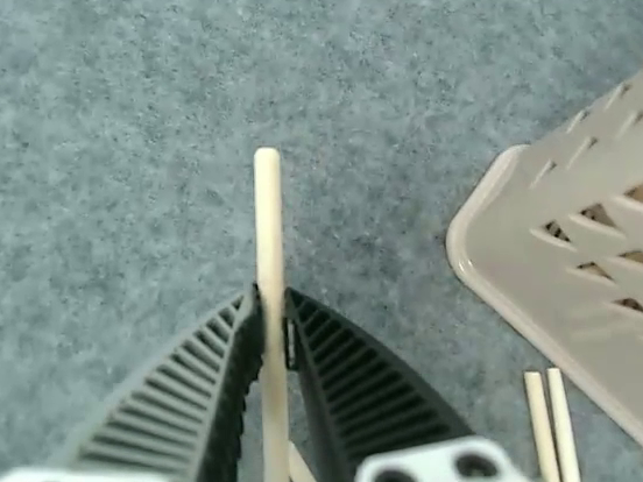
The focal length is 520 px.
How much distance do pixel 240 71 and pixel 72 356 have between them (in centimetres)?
11.4

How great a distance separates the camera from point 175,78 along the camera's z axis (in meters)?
0.187

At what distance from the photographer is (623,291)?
5.94 inches

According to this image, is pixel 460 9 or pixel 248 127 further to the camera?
pixel 460 9

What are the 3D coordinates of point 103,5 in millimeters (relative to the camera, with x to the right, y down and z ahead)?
(-77, -84, 187)

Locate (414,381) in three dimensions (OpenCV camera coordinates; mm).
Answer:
(16, 25, 93)

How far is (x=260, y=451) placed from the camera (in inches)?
6.27

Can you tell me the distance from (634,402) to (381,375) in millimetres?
150

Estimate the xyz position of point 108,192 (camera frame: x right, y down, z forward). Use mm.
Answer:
(-68, -15, 169)

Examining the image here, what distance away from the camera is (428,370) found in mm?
186

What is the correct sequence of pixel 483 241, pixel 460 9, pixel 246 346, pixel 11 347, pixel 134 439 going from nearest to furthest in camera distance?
pixel 134 439
pixel 246 346
pixel 11 347
pixel 483 241
pixel 460 9

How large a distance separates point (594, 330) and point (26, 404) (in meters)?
0.180

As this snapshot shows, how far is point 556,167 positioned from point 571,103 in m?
0.107

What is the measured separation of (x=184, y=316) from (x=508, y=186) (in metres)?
0.120

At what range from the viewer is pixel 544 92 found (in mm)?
240

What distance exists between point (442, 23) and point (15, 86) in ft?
0.562

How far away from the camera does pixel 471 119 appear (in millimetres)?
223

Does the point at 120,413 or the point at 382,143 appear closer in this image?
the point at 120,413

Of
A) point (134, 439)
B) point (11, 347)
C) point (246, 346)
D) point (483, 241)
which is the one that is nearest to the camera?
point (134, 439)

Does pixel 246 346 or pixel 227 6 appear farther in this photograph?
pixel 227 6

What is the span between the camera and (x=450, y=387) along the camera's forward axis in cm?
18.7

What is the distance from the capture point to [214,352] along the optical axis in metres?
0.105

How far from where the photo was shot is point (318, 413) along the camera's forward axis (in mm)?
94
